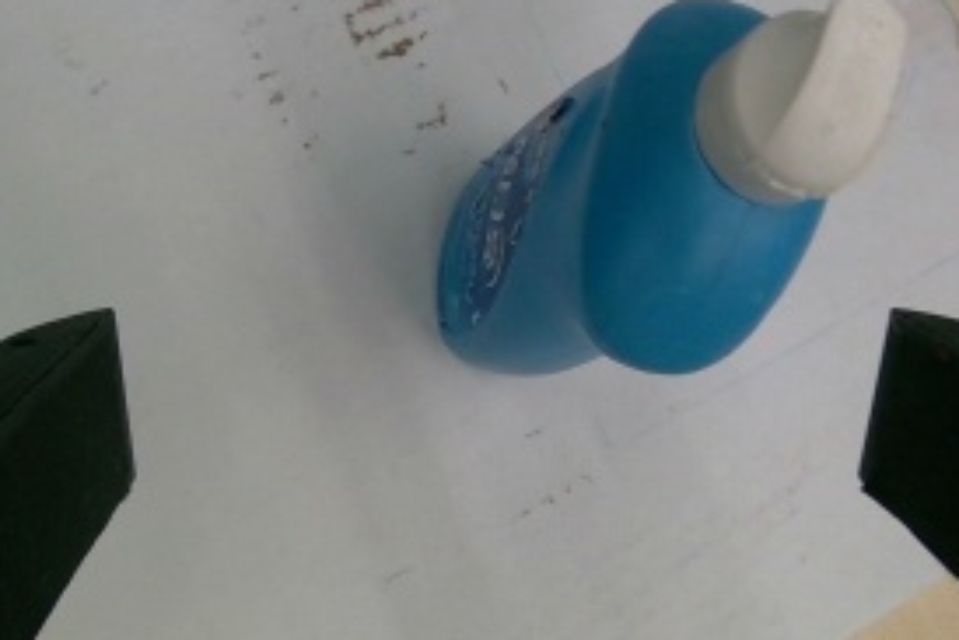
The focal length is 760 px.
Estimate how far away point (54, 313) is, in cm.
28.3
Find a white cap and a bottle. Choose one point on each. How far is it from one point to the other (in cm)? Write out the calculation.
White cap: pixel (796, 89), depth ≈ 13.0 cm
Bottle: pixel (638, 218), depth ≈ 15.4 cm
Gap in the image plane ≈ 2.9 cm
Depth gap = 15.4 - 13.0 = 2.4 cm
Total distance = sqrt(gap in the image plane^2 + depth gap^2) = sqrt(2.9^2 + 2.4^2) = 3.8 cm
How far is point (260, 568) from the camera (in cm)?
28.7
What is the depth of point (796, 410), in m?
0.336
